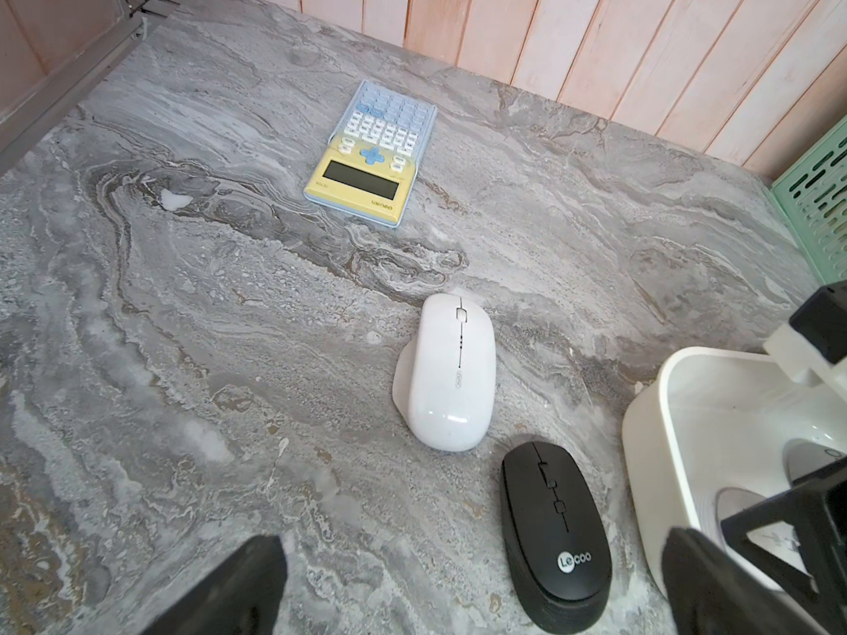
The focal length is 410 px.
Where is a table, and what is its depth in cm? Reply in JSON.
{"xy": [156, 320], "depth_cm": 25.4}
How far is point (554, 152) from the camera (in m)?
0.464
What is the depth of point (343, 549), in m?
0.221
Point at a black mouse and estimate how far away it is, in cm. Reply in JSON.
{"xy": [554, 534], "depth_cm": 22.7}
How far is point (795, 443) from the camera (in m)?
0.337
